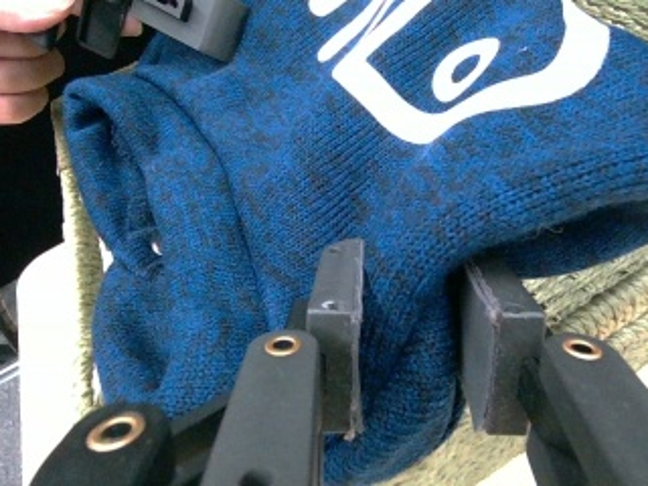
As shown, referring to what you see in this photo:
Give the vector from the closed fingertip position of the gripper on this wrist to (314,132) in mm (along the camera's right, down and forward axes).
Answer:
(-21, -35, 4)

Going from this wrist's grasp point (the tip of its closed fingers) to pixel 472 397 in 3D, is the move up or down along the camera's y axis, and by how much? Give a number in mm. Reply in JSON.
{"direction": "down", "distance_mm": 21}

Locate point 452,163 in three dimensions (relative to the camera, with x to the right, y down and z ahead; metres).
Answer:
(0.024, -0.015, 0.079)

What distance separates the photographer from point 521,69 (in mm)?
81

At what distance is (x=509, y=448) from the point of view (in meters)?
0.183

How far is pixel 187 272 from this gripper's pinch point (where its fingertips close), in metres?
0.056

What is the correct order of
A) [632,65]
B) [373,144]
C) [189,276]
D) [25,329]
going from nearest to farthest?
[632,65], [373,144], [189,276], [25,329]

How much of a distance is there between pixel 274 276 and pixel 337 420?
4.3 centimetres

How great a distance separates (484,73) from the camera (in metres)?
0.086

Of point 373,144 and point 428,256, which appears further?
point 373,144

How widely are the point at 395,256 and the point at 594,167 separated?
0.036 m

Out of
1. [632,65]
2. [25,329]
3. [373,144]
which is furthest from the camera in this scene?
[25,329]

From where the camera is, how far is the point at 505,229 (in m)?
0.070

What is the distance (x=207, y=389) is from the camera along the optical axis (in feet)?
0.326

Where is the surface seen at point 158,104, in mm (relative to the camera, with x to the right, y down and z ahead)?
(-63, -54, 176)

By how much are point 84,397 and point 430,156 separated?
13.6cm

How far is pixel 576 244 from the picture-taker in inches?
3.25

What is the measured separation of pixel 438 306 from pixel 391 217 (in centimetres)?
1.9

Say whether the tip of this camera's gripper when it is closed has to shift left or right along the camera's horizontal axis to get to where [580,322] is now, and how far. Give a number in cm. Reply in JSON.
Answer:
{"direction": "right", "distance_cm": 4.1}

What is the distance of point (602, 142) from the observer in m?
0.066

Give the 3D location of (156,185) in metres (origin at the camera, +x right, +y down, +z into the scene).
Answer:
(-0.056, -0.019, 0.153)

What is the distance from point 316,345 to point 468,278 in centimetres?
3.0

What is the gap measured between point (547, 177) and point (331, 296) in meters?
0.040

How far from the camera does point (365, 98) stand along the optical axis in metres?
0.110

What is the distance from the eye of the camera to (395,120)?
0.323 ft

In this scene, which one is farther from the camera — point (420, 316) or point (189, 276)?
point (189, 276)

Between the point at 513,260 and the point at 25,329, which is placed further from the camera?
the point at 25,329
